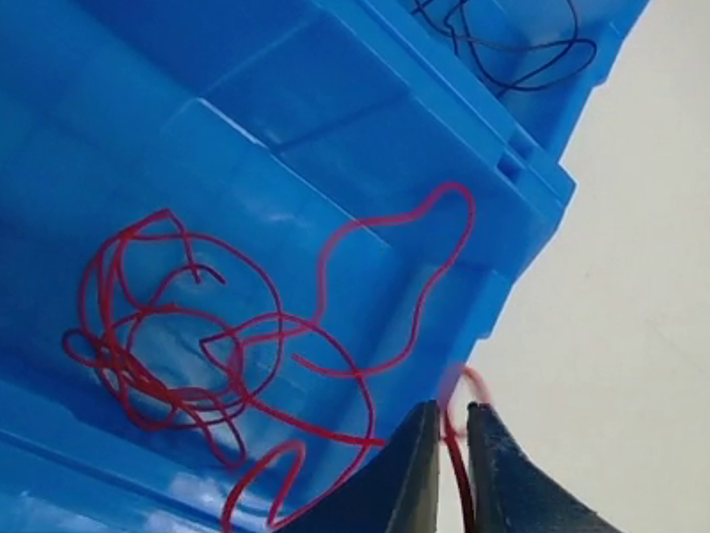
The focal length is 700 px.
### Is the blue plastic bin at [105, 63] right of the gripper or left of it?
left

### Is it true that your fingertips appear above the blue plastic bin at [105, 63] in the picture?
No

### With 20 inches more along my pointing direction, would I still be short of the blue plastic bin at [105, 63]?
No

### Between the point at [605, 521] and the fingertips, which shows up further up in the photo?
The fingertips

